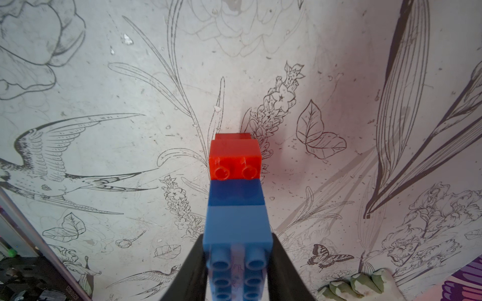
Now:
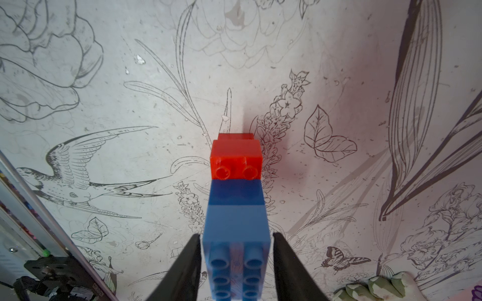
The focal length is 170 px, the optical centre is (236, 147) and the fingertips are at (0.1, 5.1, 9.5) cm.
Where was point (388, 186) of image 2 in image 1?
[373, 185]
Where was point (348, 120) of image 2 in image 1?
[339, 117]
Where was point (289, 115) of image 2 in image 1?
[282, 108]
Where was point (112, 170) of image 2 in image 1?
[92, 161]
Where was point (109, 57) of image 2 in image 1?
[92, 33]
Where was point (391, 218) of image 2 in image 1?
[375, 216]
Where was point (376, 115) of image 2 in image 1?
[365, 113]
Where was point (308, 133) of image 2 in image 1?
[301, 128]
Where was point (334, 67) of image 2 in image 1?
[328, 61]
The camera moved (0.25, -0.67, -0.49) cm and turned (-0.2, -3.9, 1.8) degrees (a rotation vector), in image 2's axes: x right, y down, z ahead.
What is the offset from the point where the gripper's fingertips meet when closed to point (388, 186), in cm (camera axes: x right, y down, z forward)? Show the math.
In image 1: (373, 185)
Lens distortion: small
Corrected for the turn = (373, 185) rotated by (0.2, 3.9, -1.8) degrees = (394, 182)
Shift in x = 394 - 388 = 6 px, too small to triangulate
Depth by eye ~ 19.4 cm
Right of the camera ~ 17.4 cm
Down from the camera ~ 4.2 cm
From the fingertips = (right, down, depth) - fingertips = (17.4, 4.2, 19.4) - (0.1, 5.1, 9.5) = (17.3, -0.9, 9.9) cm
Is that point where the fingertips would close? no
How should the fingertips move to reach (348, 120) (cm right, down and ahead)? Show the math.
In image 1: (339, 117)
Lens distortion: small
Corrected for the turn = (339, 117) rotated by (0.2, 3.9, -1.8) degrees = (355, 111)
Shift in y = 111 - 120 = -9 px, too small to triangulate
Depth by eye ~ 15.2 cm
Right of the camera ~ 10.0 cm
Down from the camera ~ -2.2 cm
From the fingertips = (right, down, depth) - fingertips = (10.0, -2.2, 15.2) - (0.1, 5.1, 9.5) = (9.9, -7.3, 5.7) cm
Is that point where the fingertips would close? no
